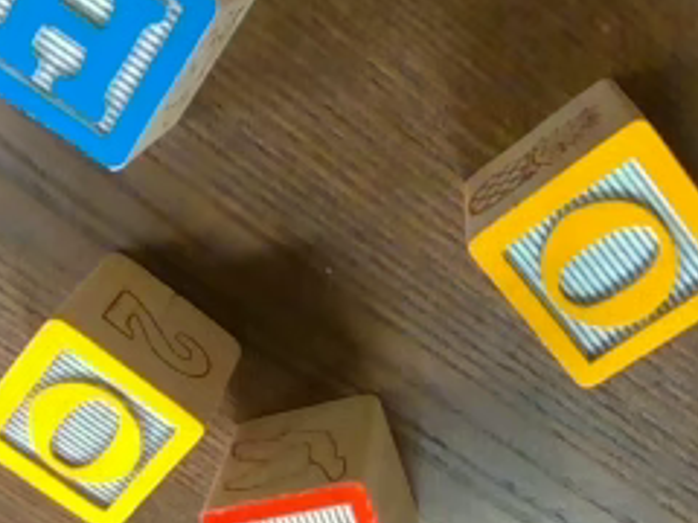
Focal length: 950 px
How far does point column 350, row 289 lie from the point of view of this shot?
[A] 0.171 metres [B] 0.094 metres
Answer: A
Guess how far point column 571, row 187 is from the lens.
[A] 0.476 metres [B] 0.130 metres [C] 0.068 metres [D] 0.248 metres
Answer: B
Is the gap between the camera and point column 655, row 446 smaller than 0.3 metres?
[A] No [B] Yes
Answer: B
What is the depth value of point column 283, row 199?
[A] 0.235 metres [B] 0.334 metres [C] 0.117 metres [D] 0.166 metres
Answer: D
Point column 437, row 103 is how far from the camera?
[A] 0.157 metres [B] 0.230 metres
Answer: A
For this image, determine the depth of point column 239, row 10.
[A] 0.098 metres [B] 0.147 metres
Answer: B
